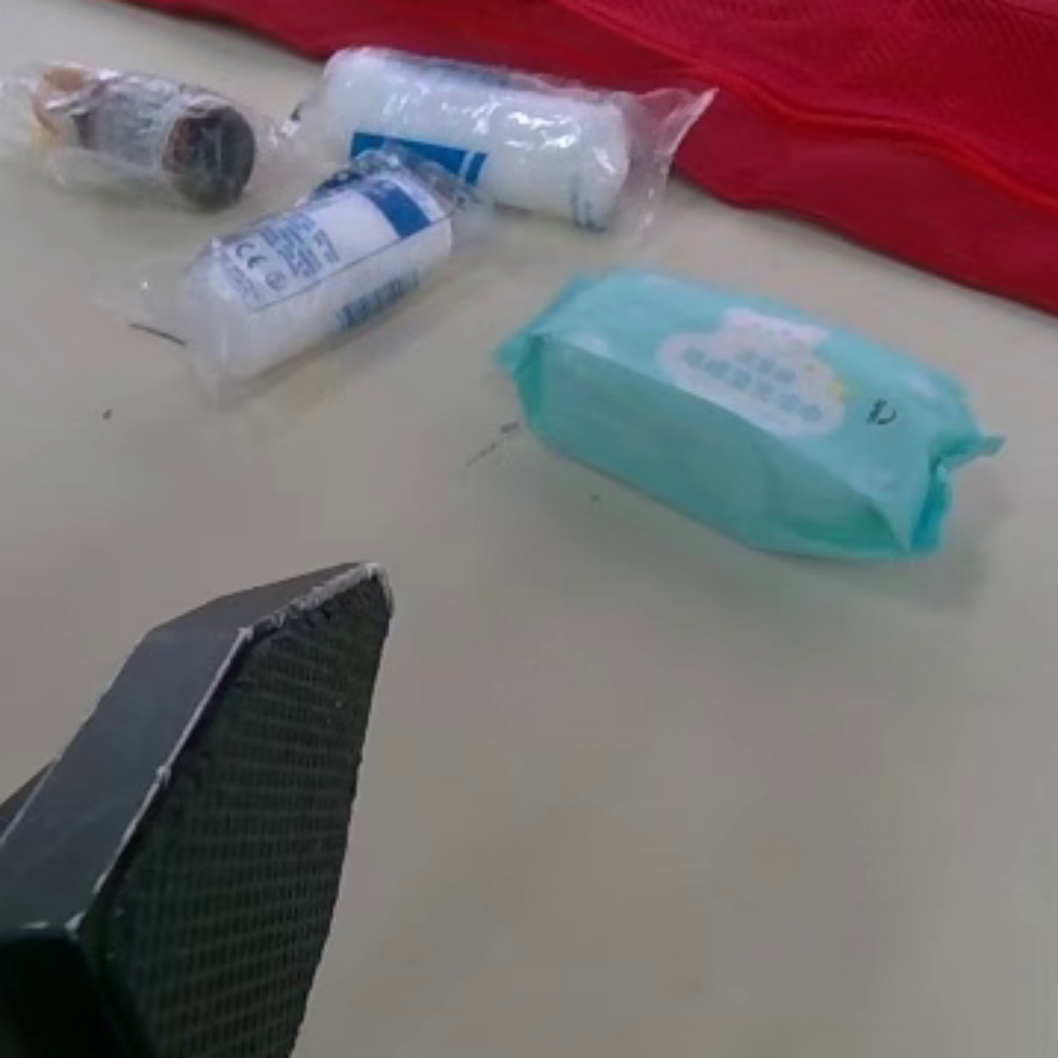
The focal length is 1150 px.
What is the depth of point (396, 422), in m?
0.256
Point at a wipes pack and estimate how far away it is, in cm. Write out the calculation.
Location: (744, 414)
Edge pixels: (529, 324), (952, 504)
Size in pixels = √((952 - 529)² + (504 - 324)²) = 460 px
Physical size ≈ 9.4 cm
Distance = focal length · physical size / size in pixels = 1150 · 9.4 / 460 = 23.5 cm
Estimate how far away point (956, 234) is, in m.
0.306
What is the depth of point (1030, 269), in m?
0.297
